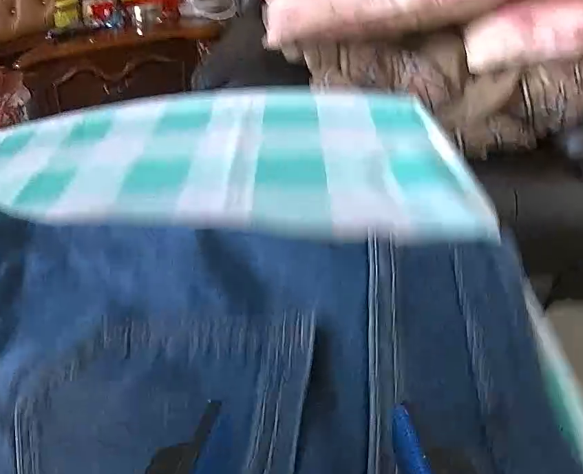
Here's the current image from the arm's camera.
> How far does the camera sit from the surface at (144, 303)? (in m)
Maybe 0.203 meters.
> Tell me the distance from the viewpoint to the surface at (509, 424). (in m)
0.150 meters, roughly.
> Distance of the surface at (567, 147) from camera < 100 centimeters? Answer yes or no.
Yes
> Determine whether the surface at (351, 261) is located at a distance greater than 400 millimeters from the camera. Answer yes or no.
No
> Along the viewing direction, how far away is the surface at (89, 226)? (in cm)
It's 25.2 centimeters away.
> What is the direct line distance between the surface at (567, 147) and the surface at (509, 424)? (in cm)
Somewhere around 75.7 centimeters.
